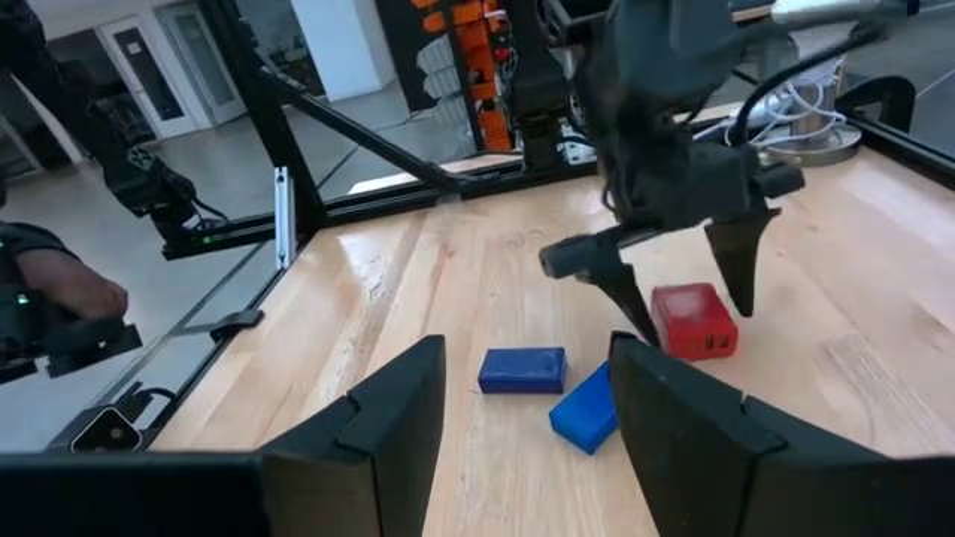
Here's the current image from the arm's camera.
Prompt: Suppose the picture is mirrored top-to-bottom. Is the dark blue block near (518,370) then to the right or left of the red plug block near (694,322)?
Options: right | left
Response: left

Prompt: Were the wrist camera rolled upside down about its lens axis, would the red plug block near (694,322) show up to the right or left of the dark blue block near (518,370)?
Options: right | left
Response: left

